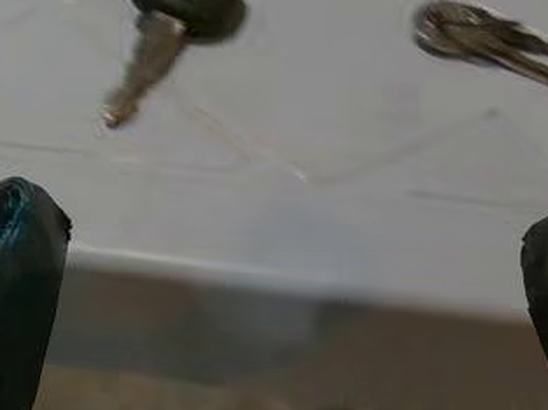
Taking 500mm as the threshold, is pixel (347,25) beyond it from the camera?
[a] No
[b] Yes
[a]

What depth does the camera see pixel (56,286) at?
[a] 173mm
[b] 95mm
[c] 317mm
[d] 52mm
[b]

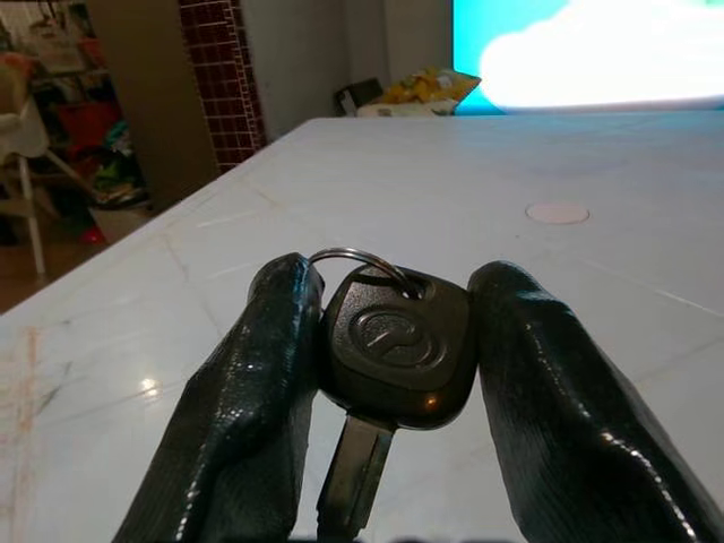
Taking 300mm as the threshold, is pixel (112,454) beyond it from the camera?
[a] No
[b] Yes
[a]

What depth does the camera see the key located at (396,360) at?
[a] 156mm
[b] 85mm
[b]

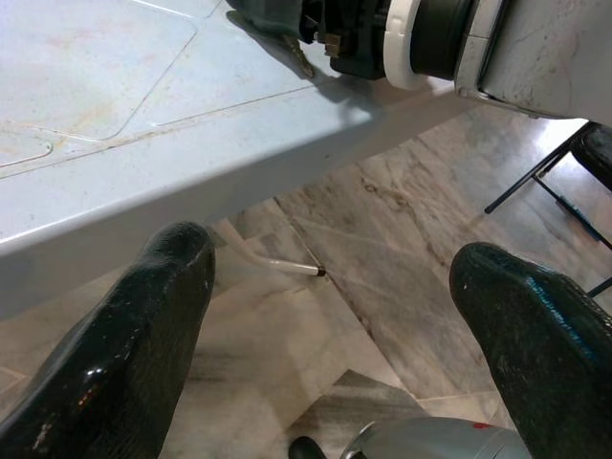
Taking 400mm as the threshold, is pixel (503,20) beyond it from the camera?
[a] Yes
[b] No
[b]

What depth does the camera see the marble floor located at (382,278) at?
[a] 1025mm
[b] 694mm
[a]

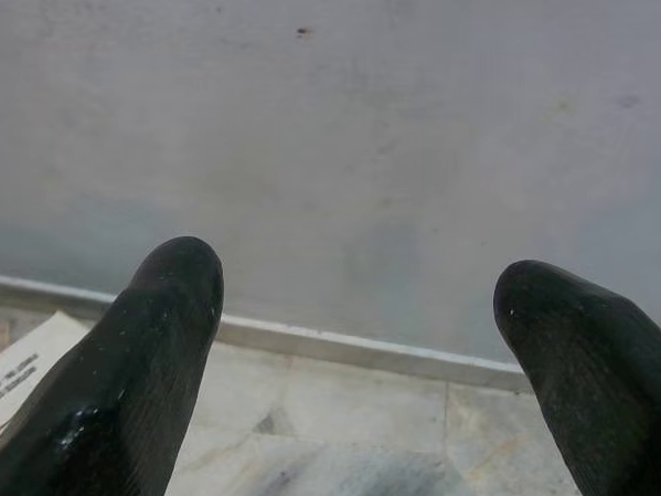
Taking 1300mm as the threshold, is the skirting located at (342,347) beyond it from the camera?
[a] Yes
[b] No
[b]

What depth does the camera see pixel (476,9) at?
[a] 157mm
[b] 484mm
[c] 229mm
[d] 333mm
[b]

